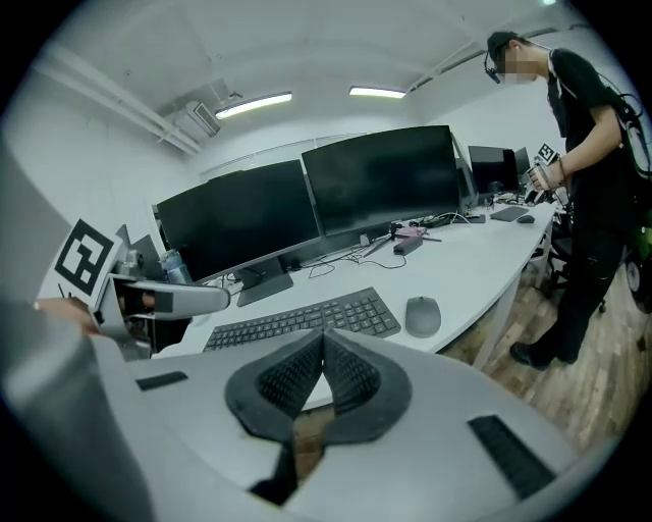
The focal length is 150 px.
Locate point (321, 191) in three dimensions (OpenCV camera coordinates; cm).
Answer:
(-1.6, -25.6, 57.8)

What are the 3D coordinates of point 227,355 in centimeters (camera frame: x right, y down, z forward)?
(-4.9, 5.0, 6.2)

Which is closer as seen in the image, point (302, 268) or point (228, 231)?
point (228, 231)

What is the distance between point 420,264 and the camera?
430 millimetres

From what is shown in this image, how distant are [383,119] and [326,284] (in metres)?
4.097

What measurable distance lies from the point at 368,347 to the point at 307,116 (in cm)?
366.2

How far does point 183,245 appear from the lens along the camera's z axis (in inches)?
16.29

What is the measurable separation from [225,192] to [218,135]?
126.86 inches

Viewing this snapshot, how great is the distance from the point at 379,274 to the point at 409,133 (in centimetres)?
54.5

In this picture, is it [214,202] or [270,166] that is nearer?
[214,202]

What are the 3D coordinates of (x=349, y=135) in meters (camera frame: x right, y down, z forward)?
(0.504, -2.502, 2.677)

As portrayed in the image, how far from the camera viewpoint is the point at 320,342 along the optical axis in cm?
9.7

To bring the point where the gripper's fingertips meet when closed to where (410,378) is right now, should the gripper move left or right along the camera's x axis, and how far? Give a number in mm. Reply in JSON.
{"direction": "right", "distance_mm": 42}

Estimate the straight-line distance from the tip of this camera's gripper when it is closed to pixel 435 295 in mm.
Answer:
311

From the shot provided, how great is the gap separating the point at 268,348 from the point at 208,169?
355.2 cm

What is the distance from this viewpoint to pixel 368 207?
59.0 cm

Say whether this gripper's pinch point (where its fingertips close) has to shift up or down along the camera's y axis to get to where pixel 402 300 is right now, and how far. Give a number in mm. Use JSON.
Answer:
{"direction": "down", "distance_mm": 45}

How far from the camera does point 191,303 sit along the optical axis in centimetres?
11.6

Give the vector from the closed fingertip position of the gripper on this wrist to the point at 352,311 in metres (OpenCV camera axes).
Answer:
(0.062, 0.058, 0.189)

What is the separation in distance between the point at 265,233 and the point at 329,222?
26.3 cm

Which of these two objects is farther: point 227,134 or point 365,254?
point 227,134

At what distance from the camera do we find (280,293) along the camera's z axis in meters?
0.503

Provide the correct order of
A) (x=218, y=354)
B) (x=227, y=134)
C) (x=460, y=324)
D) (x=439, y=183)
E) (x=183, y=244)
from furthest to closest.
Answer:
(x=227, y=134), (x=439, y=183), (x=183, y=244), (x=460, y=324), (x=218, y=354)

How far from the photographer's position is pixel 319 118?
246.3 centimetres

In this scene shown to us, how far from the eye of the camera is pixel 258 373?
53mm

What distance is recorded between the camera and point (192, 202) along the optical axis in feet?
1.310

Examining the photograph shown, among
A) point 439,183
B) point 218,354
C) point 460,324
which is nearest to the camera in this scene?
point 218,354
